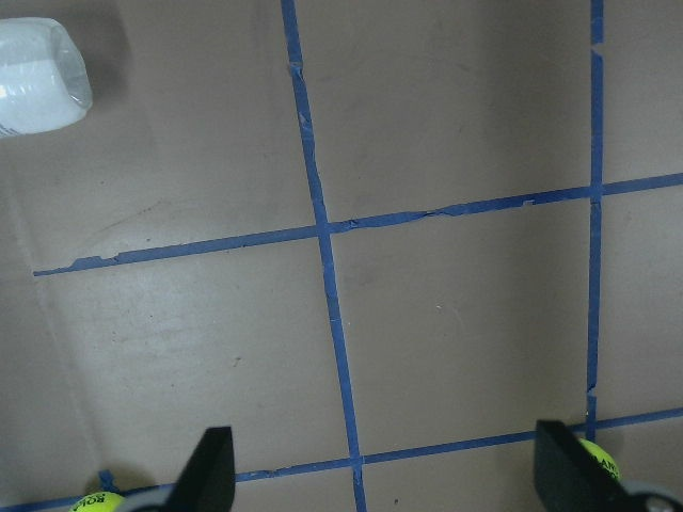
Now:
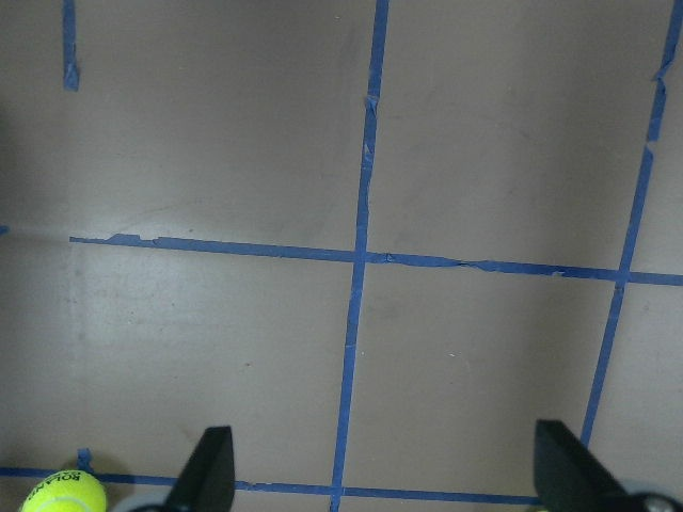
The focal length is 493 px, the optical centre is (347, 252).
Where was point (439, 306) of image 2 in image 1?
[414, 262]
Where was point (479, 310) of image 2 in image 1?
[456, 257]
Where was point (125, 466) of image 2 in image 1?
[148, 478]
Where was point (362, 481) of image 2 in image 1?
[379, 447]
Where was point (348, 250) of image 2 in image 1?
[309, 225]
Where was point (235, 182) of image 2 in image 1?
[179, 182]
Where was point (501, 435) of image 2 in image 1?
[506, 375]
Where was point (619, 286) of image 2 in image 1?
[595, 201]
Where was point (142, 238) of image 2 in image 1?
[103, 258]
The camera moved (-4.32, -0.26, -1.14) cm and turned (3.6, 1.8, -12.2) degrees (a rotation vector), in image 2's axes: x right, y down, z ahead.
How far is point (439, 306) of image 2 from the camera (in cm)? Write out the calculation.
Match in image 1: (414, 262)
Lens distortion: small
With the camera's turn undone = (414, 262) rotated by (-3.6, -1.8, 12.2) degrees = (392, 305)
Disparity in x = 392 - 439 = -47 px
Pixels from centre = 392 - 347 = 45 px
Depth = (focal length * move right - pixels from centre * move ahead) / disparity = (493 * (-4.32) - 45 * (-1.14)) / (-47) = (-2129.76 - (-51.3)) / (-47) = -2078.46 / (-47) = 44.2 cm
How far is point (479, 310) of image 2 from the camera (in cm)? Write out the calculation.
Match in image 1: (456, 257)
Lens distortion: small
With the camera's turn undone = (456, 257) rotated by (-3.6, -1.8, 12.2) degrees = (434, 309)
Disparity in x = 434 - 479 = -45 px
Pixels from centre = 434 - 347 = 87 px
Depth = (focal length * move right - pixels from centre * move ahead) / disparity = (493 * (-4.32) - 87 * (-1.14)) / (-45) = (-2129.76 - (-99.18)) / (-45) = -2030.58 / (-45) = 45.1 cm
